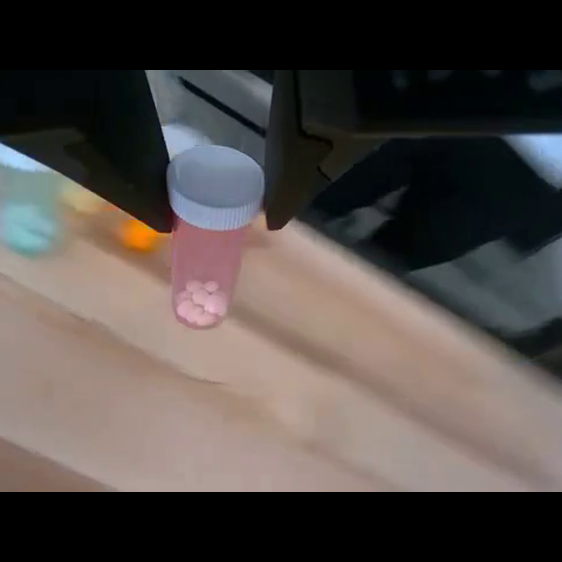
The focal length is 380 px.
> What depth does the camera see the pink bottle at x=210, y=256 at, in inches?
about 4.4 in
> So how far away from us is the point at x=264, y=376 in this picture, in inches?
about 7.4 in
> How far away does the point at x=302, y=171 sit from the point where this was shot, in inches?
about 2.7 in
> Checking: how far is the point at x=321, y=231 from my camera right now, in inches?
about 10.8 in
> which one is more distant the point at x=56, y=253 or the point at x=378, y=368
the point at x=378, y=368
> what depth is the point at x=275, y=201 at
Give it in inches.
about 3.3 in
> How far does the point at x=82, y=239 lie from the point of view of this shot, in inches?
about 7.0 in
